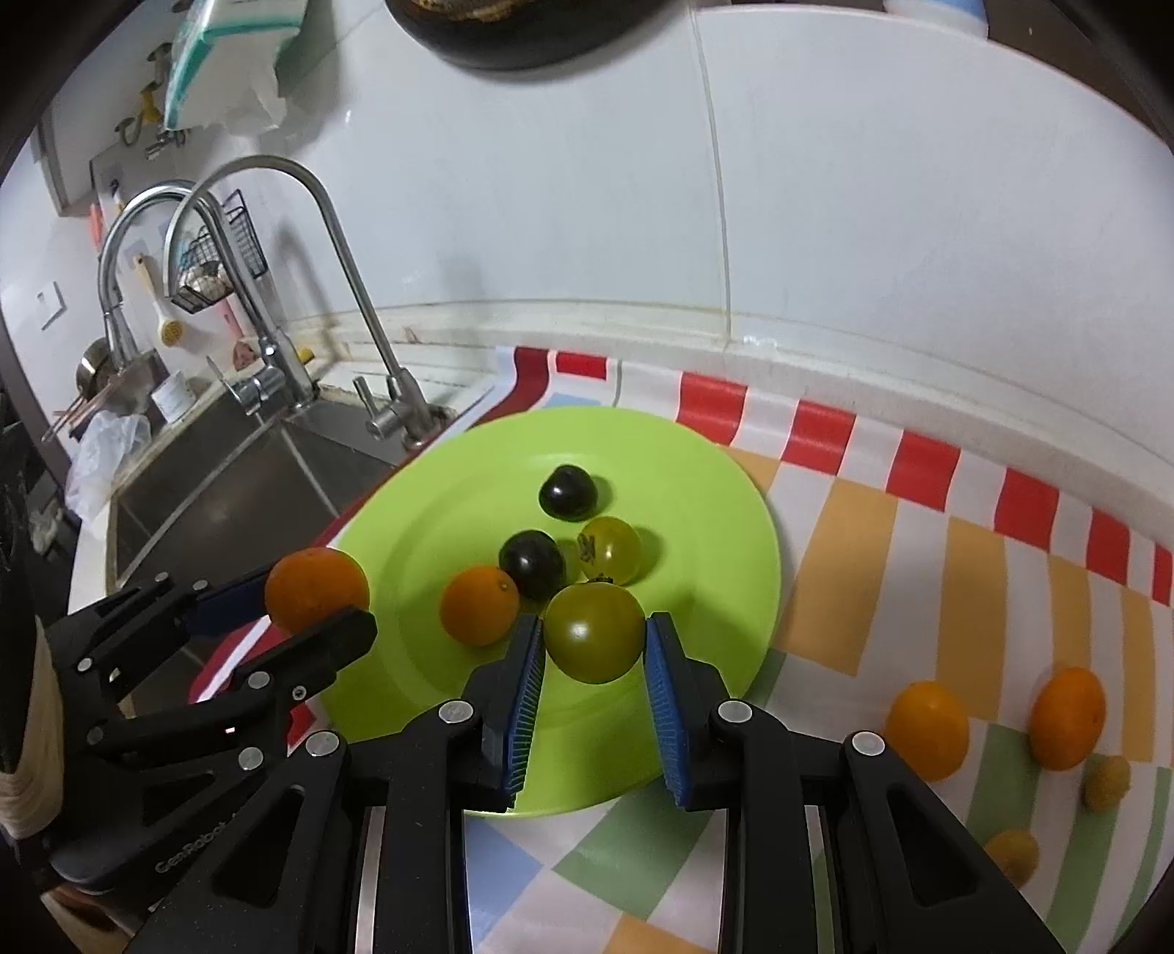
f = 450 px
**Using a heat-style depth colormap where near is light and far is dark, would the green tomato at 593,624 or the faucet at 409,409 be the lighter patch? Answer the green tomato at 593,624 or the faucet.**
the green tomato

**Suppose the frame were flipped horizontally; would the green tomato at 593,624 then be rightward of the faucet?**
no

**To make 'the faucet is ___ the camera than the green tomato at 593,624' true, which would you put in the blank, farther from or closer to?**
farther from

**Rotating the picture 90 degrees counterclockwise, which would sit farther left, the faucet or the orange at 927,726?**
the faucet

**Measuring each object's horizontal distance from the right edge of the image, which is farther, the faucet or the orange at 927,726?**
the faucet

